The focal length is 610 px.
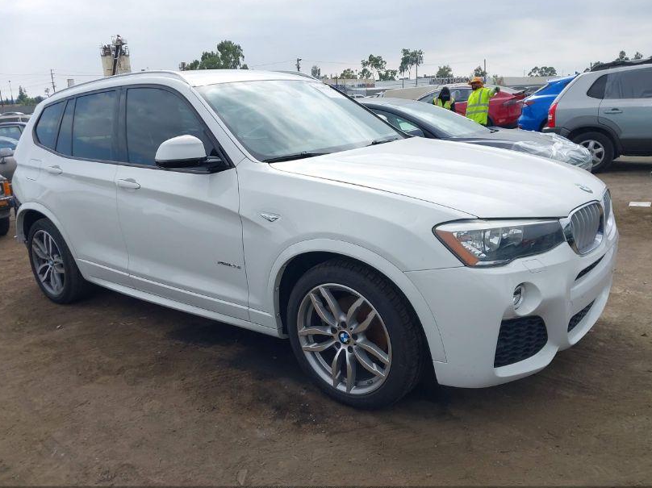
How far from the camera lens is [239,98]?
12.8ft

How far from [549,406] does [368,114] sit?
2473mm

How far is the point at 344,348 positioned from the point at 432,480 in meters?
0.82

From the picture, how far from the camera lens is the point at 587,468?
264 cm

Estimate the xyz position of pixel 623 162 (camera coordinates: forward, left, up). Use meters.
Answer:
(11.59, -5.66, 1.55)

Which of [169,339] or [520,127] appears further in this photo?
[520,127]

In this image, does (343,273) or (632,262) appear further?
(632,262)

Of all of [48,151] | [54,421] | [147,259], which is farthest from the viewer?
[48,151]

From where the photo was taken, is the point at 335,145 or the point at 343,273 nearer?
the point at 343,273

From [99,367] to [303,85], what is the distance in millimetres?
2439

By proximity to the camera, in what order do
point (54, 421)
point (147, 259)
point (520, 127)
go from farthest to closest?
point (520, 127), point (147, 259), point (54, 421)

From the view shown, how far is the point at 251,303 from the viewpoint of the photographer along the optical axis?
350 cm

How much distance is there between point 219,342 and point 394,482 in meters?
1.96

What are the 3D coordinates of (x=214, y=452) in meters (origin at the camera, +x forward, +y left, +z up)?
(2.94, 0.54, -1.01)

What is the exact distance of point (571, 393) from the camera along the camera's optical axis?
327 cm

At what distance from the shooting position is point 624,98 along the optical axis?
987cm

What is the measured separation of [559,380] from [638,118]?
7780 millimetres

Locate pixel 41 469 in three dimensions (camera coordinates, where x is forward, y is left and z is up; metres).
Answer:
(2.89, 1.36, -1.08)

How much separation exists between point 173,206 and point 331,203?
1208 mm

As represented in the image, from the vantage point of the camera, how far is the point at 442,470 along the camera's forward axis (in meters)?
2.70

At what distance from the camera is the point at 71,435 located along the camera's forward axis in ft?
10.4

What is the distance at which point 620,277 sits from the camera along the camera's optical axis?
197 inches

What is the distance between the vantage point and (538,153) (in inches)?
278
